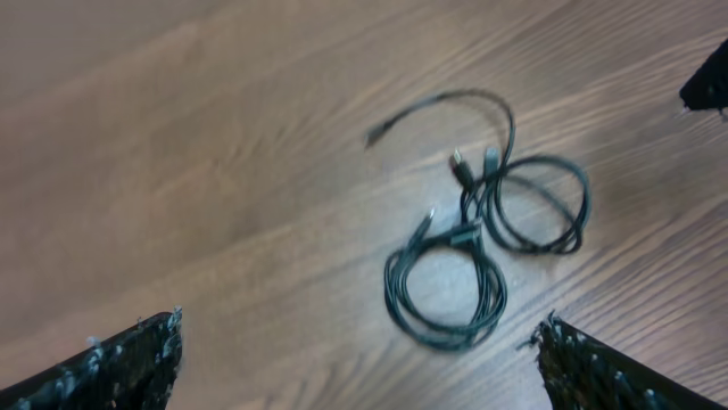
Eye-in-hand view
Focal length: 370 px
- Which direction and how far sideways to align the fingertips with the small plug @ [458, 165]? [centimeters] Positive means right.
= 10.3
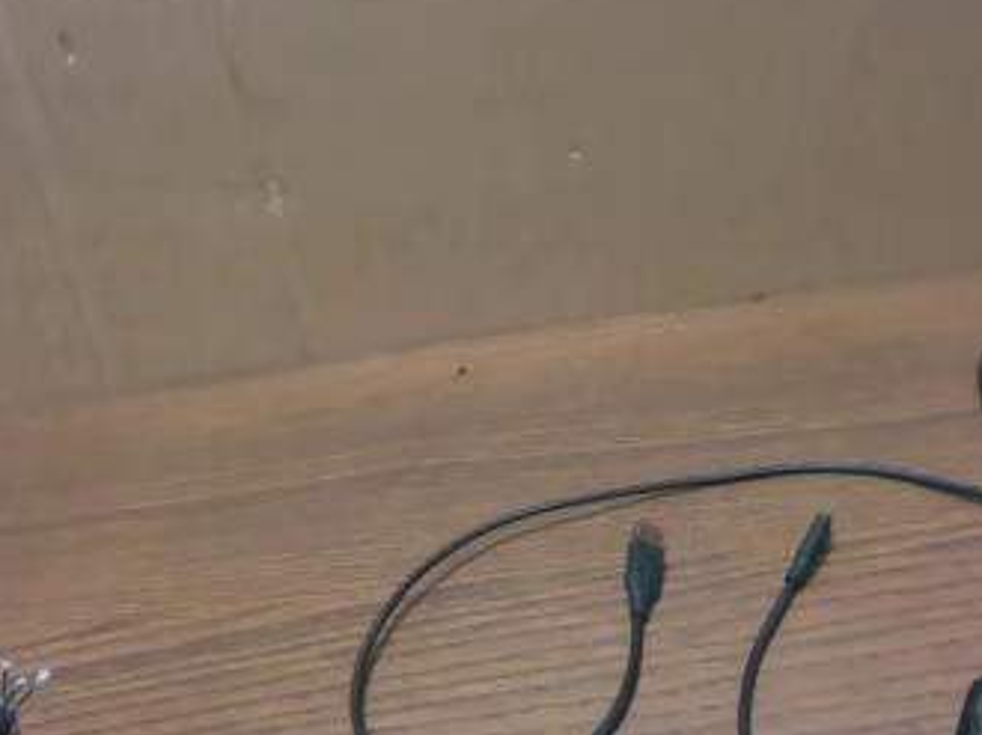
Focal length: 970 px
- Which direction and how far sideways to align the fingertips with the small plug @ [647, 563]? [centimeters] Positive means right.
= 6.3
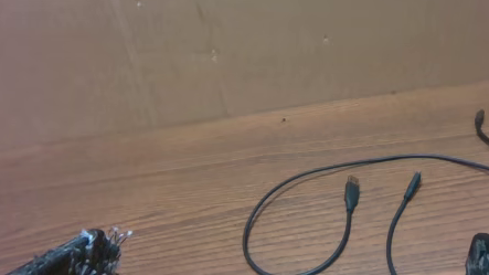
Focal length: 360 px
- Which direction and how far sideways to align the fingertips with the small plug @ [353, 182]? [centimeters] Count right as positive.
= 6.6
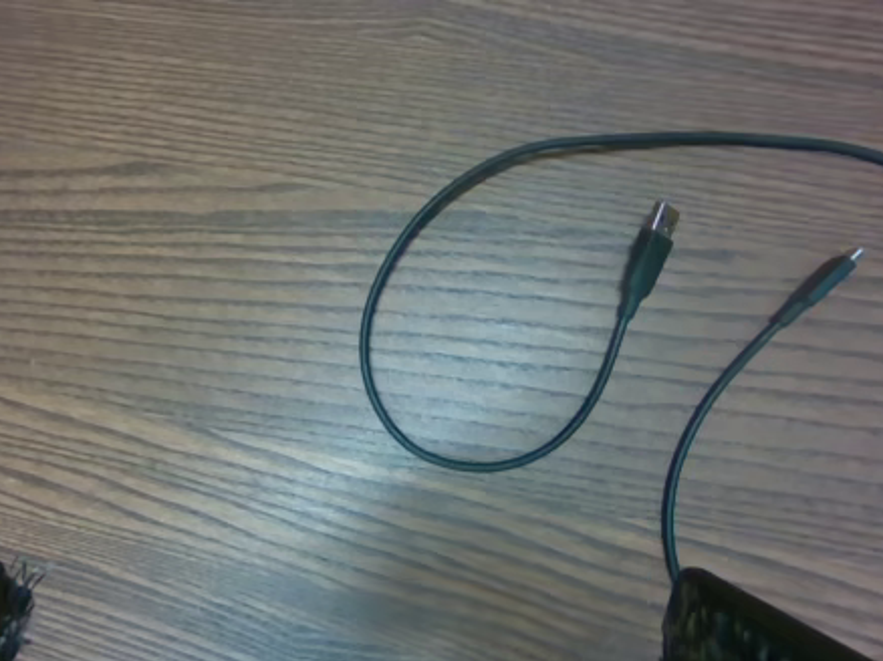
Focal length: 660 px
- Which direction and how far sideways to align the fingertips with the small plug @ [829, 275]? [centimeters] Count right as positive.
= 19.4
